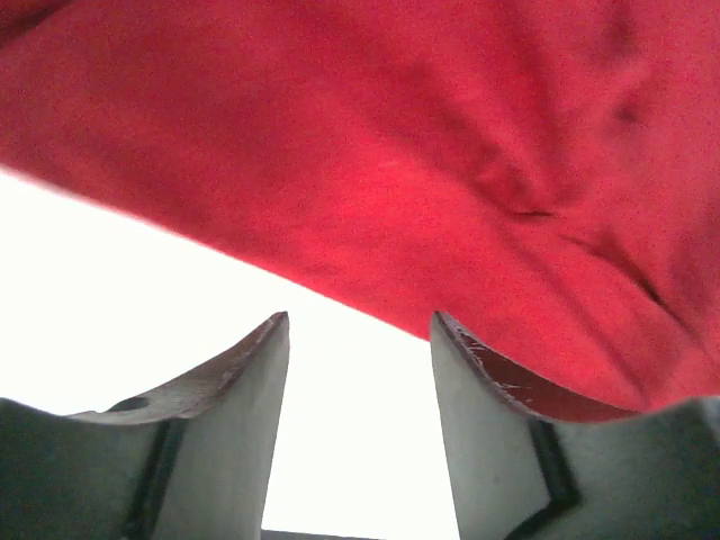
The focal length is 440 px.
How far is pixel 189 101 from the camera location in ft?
0.467

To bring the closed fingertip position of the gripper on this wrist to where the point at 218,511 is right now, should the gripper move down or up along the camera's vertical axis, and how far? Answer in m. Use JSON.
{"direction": "down", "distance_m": 0.028}

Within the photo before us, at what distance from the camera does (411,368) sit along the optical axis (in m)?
0.239

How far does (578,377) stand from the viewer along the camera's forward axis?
314mm

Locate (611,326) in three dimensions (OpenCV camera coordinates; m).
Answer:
(0.170, 0.042, 0.303)

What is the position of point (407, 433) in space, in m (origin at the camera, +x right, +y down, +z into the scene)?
(0.025, 0.098, 0.258)

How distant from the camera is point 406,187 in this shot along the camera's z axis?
0.188 meters

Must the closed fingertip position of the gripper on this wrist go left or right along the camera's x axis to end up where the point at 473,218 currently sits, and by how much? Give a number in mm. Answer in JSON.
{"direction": "right", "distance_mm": 53}

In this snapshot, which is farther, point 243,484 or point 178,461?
point 243,484

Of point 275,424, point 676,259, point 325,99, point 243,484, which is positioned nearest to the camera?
point 243,484

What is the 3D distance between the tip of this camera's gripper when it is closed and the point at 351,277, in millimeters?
55

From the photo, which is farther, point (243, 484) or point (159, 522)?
point (243, 484)

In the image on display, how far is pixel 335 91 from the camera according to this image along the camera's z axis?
158mm

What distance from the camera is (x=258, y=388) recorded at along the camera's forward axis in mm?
108

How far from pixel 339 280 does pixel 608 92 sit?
15.0 centimetres

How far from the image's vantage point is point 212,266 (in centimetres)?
17.4

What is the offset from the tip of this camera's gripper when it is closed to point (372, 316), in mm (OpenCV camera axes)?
(6, 7, 67)

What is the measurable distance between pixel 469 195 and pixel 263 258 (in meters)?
0.096

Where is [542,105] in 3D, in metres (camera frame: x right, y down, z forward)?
(0.077, -0.070, 0.192)

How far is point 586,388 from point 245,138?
0.981 ft

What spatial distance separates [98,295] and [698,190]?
1.094 feet

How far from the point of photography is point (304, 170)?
0.168 metres

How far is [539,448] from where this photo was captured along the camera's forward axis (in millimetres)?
60

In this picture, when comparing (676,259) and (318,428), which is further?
(676,259)

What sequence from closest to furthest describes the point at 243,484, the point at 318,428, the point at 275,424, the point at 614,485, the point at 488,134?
the point at 614,485 < the point at 243,484 < the point at 275,424 < the point at 488,134 < the point at 318,428

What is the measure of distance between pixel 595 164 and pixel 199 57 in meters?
0.186
